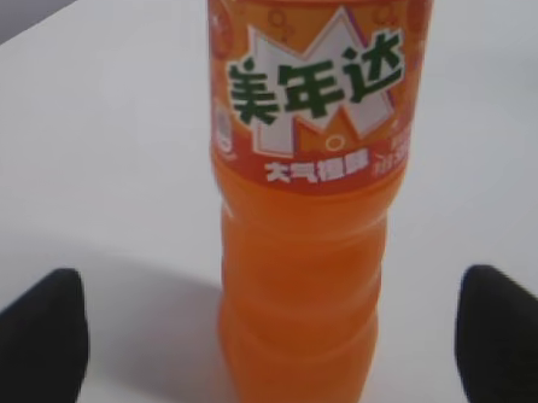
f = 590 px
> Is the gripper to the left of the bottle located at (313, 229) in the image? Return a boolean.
true
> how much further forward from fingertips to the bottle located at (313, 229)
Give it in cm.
4.4 centimeters
